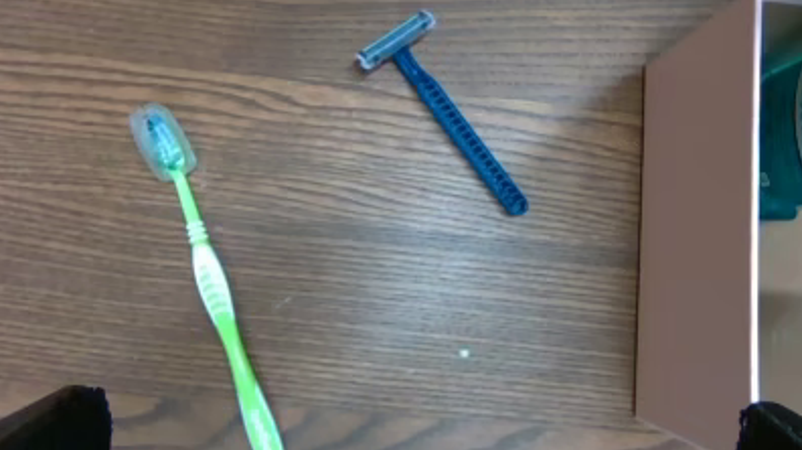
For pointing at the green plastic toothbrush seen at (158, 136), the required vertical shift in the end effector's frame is down.
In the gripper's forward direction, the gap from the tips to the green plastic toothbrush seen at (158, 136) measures 213 millimetres.
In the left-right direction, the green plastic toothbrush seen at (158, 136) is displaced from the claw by 120 millimetres left.
